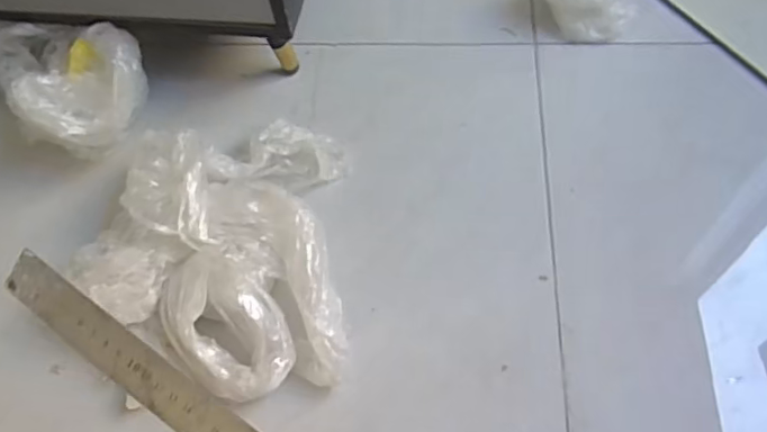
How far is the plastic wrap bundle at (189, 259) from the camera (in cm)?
63.8
